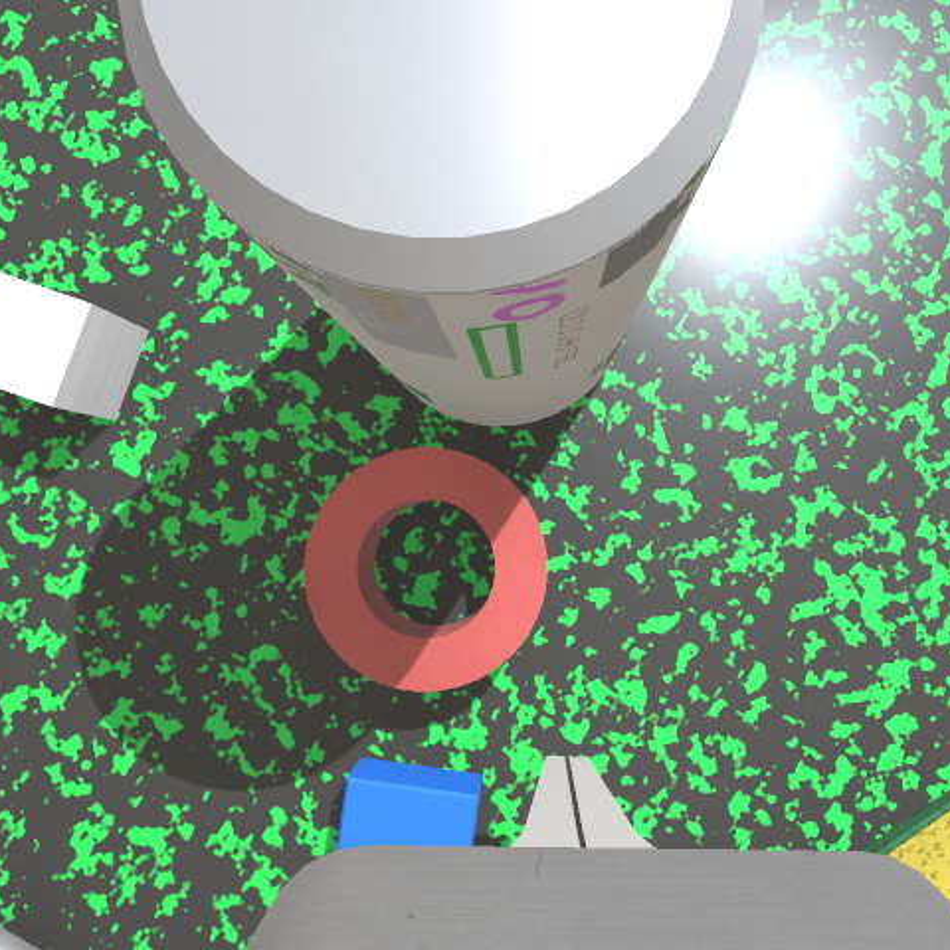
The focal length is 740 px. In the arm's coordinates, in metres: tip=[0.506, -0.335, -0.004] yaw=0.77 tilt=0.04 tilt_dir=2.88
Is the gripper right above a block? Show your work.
Block: pixel (408, 806)
Where the gripper would land: (559, 721)
Error right in the image ~ -0.035 m
Error up in the image ~ -0.016 m
Image right, in the arm's axes = (cos(yaw), sin(yaw)) = (cos(0.77), sin(0.77)) = (0.718, 0.696)
Image up, in the arm's axes = (-sin(yaw), cos(yaw)) = (-0.696, 0.718)
Move = error right * image right + error up * image up = -0.035 * (0.718, 0.696) + (-0.016) * (-0.696, 0.718) = (-0.014, -0.036) m
Goal = tip + move = (0.506, -0.335) + (-0.014, -0.036) = (0.492, -0.371) m
Distance to move = sqrt((-0.014)**2 + (-0.036)**2) = 0.039 m
Lined up (within 0.02 m)? 0.039 >= 0.02, so no
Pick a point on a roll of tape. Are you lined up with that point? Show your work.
Roll of tape: pixel (367, 608)
Where the gripper would land: (559, 721)
Error right in the image ~ -0.046 m
Error up in the image ~ 0.030 m
Image right, in the arm's axes = (cos(yaw), sin(yaw)) = (cos(0.77), sin(0.77)) = (0.718, 0.696)
Image up, in the arm's axes = (-sin(yaw), cos(yaw)) = (-0.696, 0.718)
Move = error right * image right + error up * image up = -0.046 * (0.718, 0.696) + 0.030 * (-0.696, 0.718) = (-0.054, -0.010) m
Goal = tip + move = (0.506, -0.335) + (-0.054, -0.010) = (0.452, -0.345) m
Distance to move = sqrt((-0.054)**2 + (-0.010)**2) = 0.055 m
Lined up (within 0.02 m)? 0.055 >= 0.02, so no
